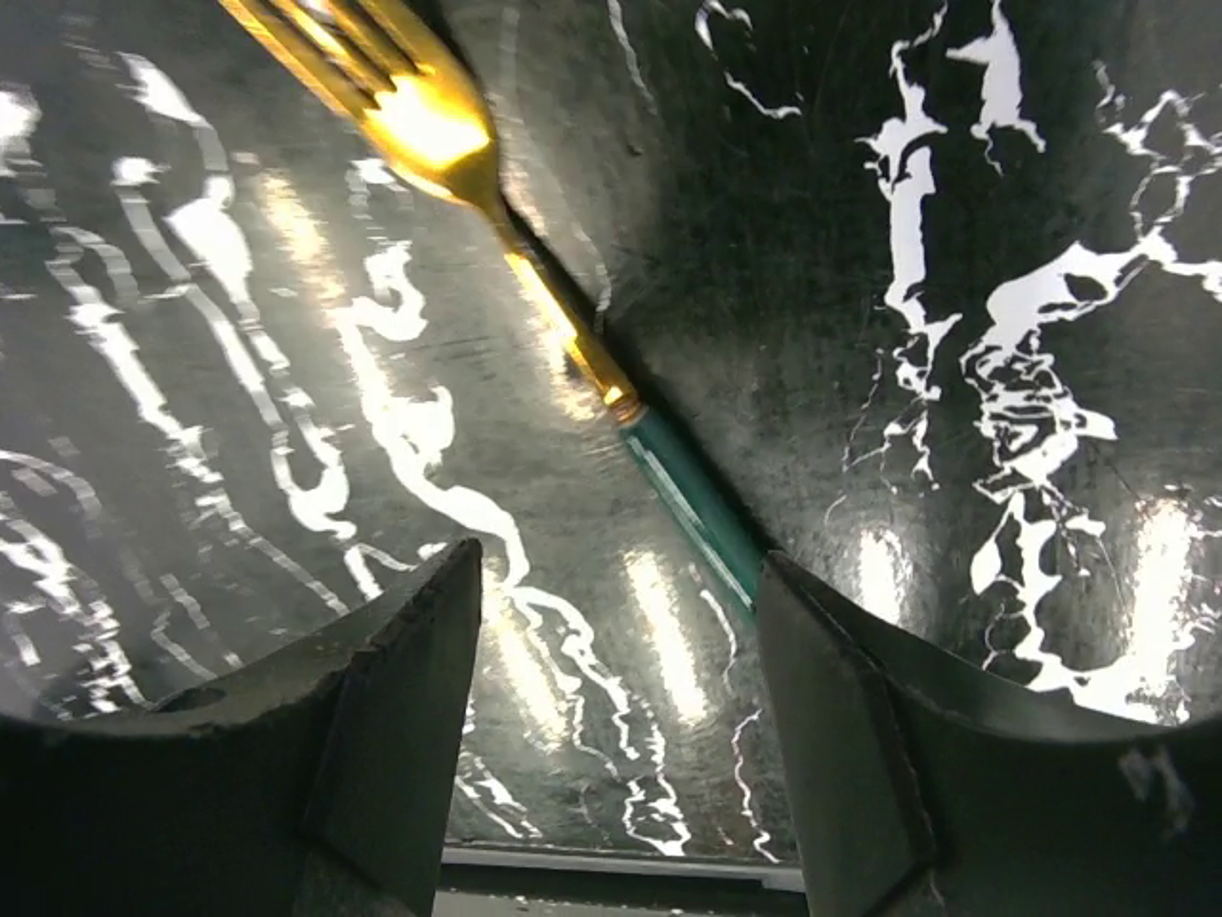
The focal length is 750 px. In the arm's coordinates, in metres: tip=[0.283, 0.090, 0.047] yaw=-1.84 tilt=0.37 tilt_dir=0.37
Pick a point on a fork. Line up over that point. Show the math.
Fork: pixel (367, 56)
Spot straight below the gripper: (640, 479)
Offset right in the picture ~ -0.050 m
Offset up in the picture ~ 0.087 m
Picture right, in the arm's axes = (cos(yaw), sin(yaw)) = (cos(-1.84), sin(-1.84)) = (-0.266, -0.964)
Picture up, in the arm's axes = (-sin(yaw), cos(yaw)) = (0.964, -0.266)
Move = offset right * picture right + offset up * picture up = -0.050 * (-0.266, -0.964) + 0.087 * (0.964, -0.266) = (0.097, 0.025) m
Goal = tip + move = (0.283, 0.090) + (0.097, 0.025) = (0.380, 0.115) m
Length of the move = sqrt(0.097**2 + 0.025**2) = 0.100 m
Lined up before moving (within 0.02 m)? 0.100 >= 0.02, so no
